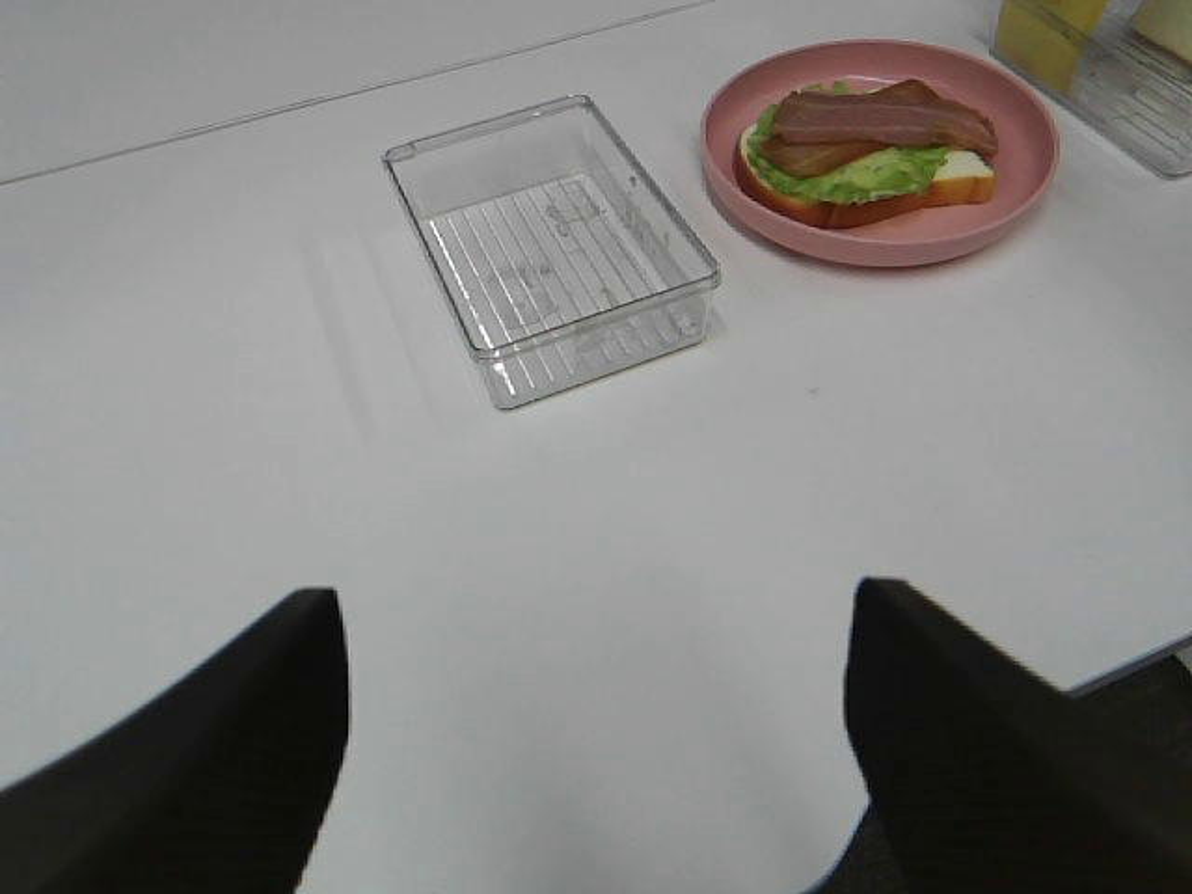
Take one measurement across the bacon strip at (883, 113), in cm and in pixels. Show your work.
True size ≈ 12.5 cm
Edge pixels: (780, 108), (988, 120)
Size in pixels = √((988 − 780)² + (120 − 108)²) = 208 px
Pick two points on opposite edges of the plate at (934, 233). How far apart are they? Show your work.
True size ≈ 20.4 cm
Edge pixels: (703, 152), (1058, 152)
Size in pixels = 1058 − 703 = 355 px
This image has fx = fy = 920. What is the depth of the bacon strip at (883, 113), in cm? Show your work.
Depth = focal length × true size / size in pixels = 920 × 12.5 / 208 = 55.3 cm
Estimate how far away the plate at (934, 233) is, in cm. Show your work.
Depth = focal length × true size / size in pixels = 920 × 20.4 / 355 = 52.9 cm
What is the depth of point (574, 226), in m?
0.567
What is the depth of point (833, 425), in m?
0.454
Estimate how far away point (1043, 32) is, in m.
0.606
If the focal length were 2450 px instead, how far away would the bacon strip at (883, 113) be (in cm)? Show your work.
Depth = focal length × true size / size in pixels = 2450 × 12.5 / 208 = 147.2 cm
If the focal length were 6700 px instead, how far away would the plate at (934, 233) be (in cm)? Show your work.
Depth = focal length × true size / size in pixels = 6700 × 20.4 / 355 = 385.0 cm
